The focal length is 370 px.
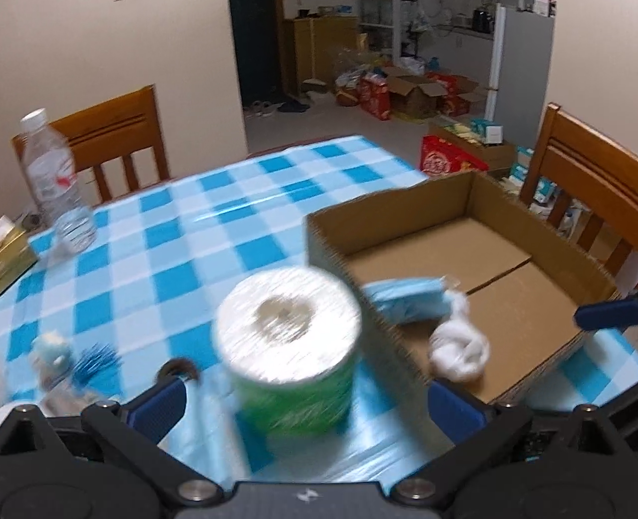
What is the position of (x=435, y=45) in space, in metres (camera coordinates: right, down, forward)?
(1.490, -2.757, 4.041)

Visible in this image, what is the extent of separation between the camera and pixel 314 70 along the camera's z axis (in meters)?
3.52

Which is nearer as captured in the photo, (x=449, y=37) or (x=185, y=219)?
(x=185, y=219)

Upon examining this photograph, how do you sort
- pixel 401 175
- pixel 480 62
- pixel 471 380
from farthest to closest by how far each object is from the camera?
pixel 480 62 → pixel 401 175 → pixel 471 380

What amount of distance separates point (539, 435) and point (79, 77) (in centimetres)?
214.3

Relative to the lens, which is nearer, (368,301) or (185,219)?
(368,301)

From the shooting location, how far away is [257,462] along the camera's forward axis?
25.9cm

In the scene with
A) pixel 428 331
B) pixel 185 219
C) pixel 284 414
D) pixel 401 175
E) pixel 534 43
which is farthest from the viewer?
pixel 534 43

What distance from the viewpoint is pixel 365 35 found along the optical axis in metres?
3.58

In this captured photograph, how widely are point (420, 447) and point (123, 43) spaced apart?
2.08 meters

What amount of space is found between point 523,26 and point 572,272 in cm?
200.7

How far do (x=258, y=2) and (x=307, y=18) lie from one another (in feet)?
1.94

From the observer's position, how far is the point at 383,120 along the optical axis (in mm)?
3080

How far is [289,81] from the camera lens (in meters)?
3.72

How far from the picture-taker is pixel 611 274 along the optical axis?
1.837ft

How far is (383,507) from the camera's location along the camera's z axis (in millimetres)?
52

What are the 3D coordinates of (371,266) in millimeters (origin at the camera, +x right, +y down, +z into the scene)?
(59, 7, 417)

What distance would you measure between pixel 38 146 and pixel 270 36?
3836 mm

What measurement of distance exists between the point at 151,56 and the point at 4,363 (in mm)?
1835

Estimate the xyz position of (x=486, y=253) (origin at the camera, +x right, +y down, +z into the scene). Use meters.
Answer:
(0.206, -0.011, 0.426)

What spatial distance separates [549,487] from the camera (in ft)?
0.16

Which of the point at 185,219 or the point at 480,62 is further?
the point at 480,62

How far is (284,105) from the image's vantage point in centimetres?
342.3
